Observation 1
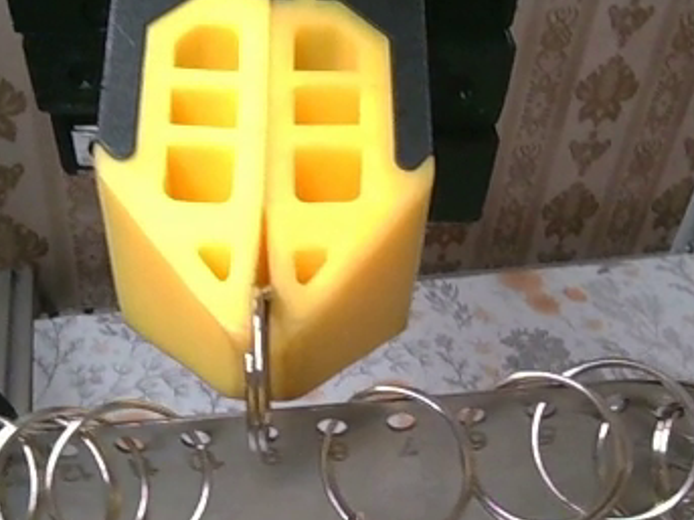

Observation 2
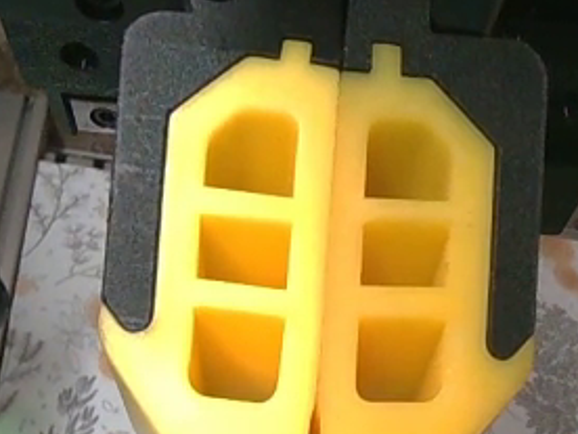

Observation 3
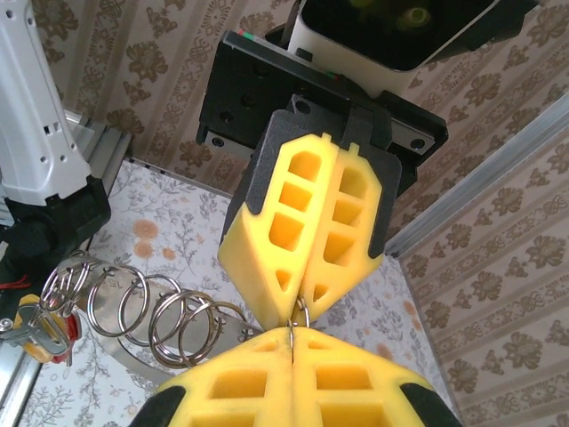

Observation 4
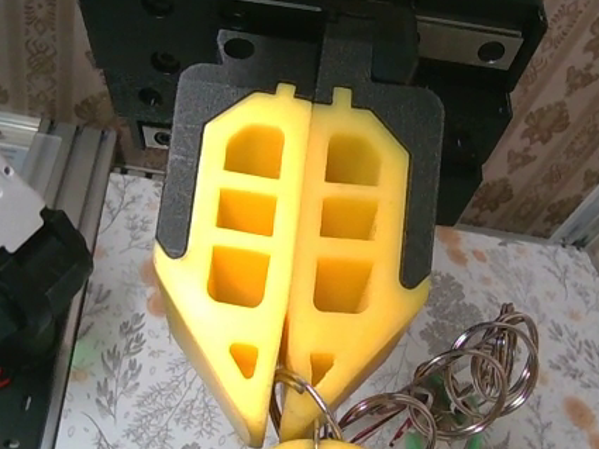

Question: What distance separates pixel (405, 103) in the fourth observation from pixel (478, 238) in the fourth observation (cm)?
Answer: About 72 cm.

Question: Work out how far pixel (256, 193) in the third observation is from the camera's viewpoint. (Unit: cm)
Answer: About 11 cm.

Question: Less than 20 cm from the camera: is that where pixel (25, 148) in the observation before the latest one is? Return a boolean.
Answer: False

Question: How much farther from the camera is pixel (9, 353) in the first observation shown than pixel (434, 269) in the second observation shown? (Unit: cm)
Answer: 51 cm.

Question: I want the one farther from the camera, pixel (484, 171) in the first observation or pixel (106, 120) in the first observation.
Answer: Pixel (484, 171) in the first observation.

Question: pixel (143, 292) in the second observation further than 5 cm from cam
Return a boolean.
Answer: True

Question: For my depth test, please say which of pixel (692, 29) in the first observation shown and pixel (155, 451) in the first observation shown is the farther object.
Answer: Pixel (692, 29) in the first observation shown.

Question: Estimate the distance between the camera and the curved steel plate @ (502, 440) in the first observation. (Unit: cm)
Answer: About 11 cm.

